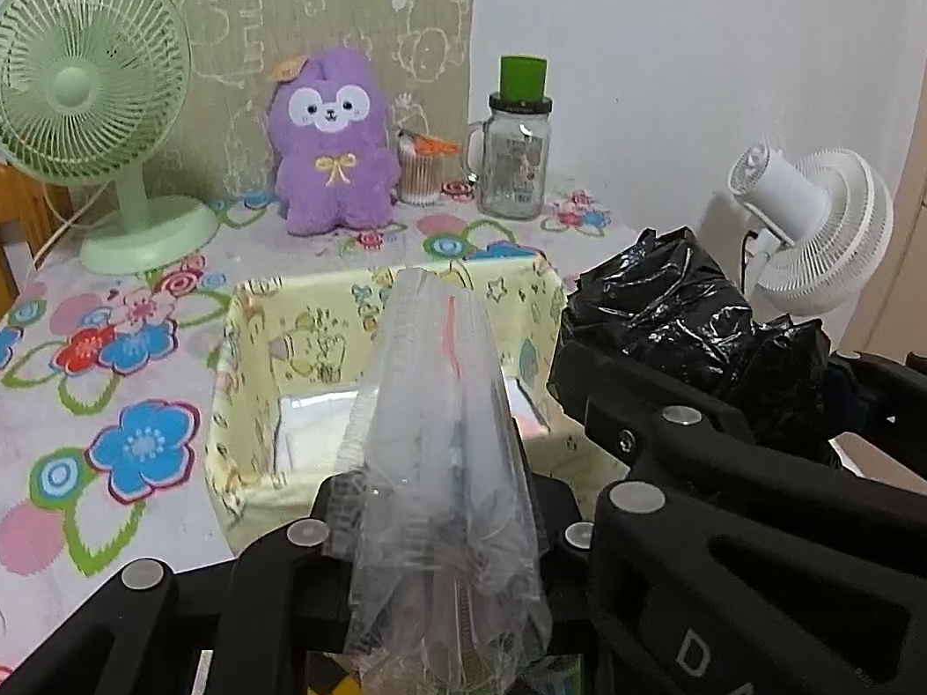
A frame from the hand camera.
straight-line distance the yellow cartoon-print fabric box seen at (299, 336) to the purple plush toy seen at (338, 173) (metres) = 0.280
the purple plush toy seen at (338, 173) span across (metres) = 0.127
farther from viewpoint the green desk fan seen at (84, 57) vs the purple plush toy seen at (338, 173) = purple plush toy
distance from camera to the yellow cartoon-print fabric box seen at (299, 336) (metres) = 0.324
